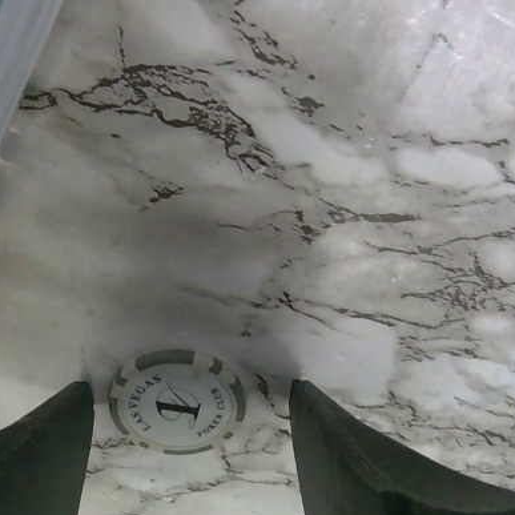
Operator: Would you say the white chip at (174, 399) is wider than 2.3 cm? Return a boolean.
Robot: True
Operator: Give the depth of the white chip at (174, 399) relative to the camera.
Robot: Looks like 15.4 cm.
